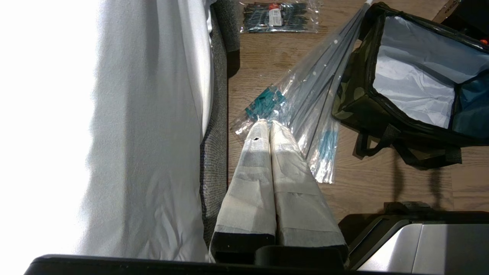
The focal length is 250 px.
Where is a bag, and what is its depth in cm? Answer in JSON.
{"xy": [411, 98], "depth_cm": 64.8}
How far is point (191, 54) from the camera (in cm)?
26.3
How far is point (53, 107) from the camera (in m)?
0.110
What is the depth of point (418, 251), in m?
0.467
